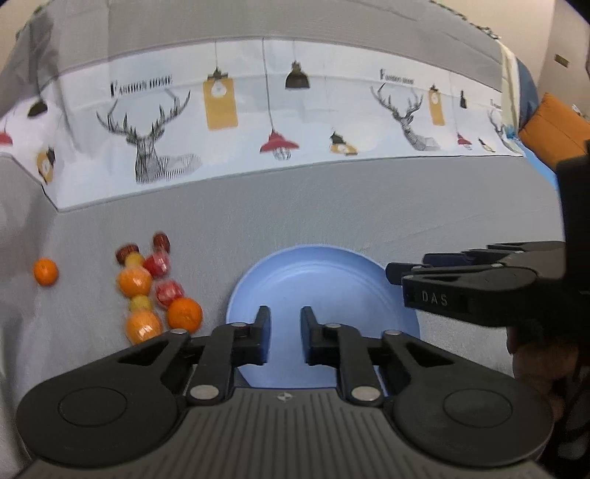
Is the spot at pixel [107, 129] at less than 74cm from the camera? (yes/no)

Yes.

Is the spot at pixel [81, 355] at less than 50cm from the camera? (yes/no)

Yes.

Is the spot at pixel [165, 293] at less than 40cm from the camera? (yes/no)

Yes.

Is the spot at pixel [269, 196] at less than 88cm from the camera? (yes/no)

Yes.

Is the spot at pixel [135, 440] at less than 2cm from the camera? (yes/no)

No.

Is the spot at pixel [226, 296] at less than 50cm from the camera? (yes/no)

Yes.

